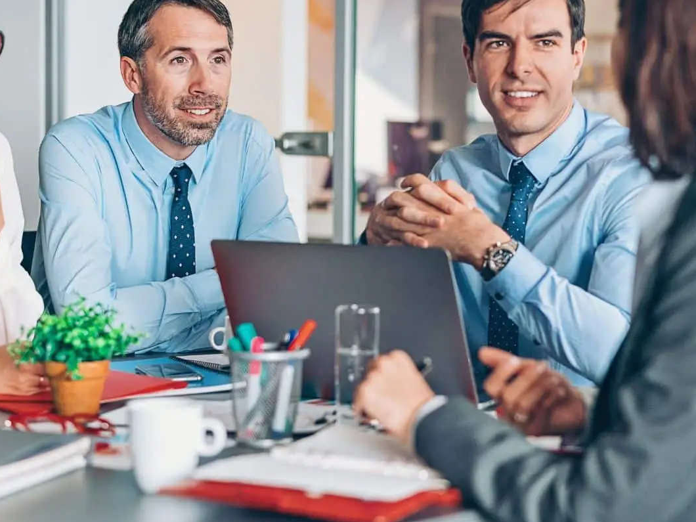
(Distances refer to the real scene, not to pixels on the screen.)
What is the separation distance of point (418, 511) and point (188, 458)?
26 cm

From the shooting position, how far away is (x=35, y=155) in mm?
4189

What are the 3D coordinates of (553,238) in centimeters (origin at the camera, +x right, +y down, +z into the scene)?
(39, -4, 239)

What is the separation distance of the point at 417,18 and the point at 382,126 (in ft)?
1.28

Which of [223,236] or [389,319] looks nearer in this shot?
[389,319]

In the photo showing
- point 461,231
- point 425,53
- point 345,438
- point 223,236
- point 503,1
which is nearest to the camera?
point 345,438

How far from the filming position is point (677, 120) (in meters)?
1.30

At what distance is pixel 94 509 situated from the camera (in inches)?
51.0

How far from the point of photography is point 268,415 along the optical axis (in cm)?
158

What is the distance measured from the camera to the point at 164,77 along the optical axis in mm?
3020

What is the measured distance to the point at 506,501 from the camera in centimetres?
125

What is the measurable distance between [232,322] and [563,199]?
808 mm

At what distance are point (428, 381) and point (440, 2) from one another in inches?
112

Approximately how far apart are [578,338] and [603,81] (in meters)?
2.31

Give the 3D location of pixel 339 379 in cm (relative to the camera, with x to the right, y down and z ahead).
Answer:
(-1, 16, 169)

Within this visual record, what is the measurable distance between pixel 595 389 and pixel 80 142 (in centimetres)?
153

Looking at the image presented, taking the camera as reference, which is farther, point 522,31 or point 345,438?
point 522,31

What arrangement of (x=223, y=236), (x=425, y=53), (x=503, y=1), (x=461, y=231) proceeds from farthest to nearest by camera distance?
(x=425, y=53), (x=223, y=236), (x=503, y=1), (x=461, y=231)

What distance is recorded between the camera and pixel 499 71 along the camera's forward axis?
2548mm

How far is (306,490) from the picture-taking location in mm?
1267

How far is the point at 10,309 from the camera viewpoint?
231cm

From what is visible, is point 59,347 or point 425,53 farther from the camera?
point 425,53

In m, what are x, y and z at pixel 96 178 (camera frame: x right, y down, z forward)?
(-0.56, -0.18, 2.85)
